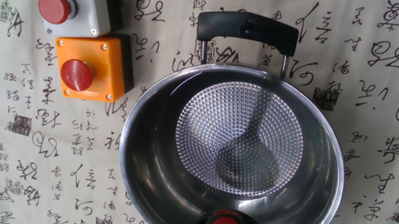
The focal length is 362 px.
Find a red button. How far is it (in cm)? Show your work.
Position in the image: (67, 12)
Edge pixels: (39, 10), (70, 10)
Span in the image = 70 − 39 = 31 px
Physical span ≈ 3.4 cm
Depth = focal length × physical span / span in the image = 362 × 3.4 / 31 = 39.7 cm
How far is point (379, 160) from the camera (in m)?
0.51
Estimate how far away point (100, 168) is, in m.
0.60
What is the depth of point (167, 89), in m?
0.45
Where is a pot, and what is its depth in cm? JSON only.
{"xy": [132, 156], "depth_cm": 48.5}
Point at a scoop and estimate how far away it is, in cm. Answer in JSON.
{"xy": [247, 169], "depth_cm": 54.5}
